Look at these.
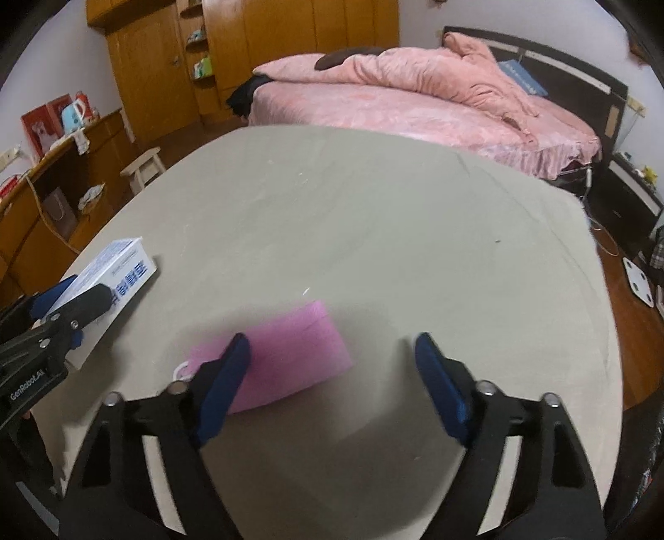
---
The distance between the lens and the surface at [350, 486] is 3.2 inches.
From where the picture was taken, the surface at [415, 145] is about 11.1 inches away.
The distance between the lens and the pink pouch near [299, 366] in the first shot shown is 4.6 inches.
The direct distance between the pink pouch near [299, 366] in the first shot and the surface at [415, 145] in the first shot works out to 11.4 inches.
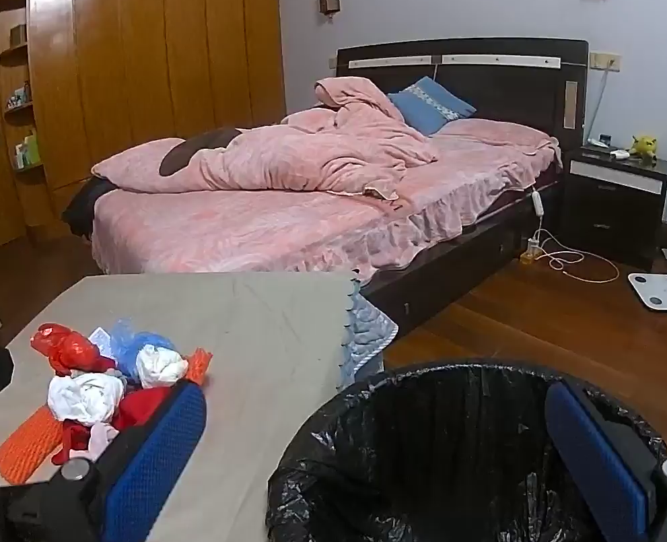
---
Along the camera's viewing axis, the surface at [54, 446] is 14.0 inches out.
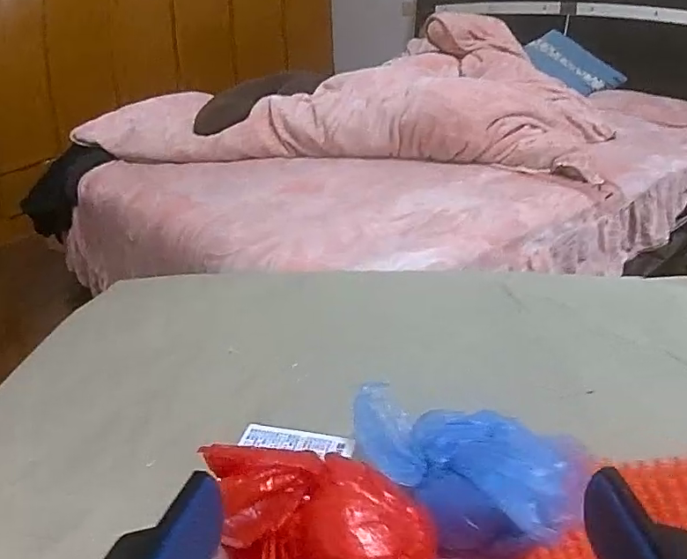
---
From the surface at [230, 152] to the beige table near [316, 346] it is 37.2 inches.
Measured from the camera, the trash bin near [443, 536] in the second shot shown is 15.2 inches away.
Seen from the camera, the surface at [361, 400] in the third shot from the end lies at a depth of 4.3 inches.
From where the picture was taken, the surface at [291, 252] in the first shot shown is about 6.8 inches away.
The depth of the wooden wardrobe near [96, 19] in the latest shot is 98.2 inches.
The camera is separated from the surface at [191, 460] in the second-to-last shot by 13.8 inches.
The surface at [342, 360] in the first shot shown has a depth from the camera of 4.8 inches.
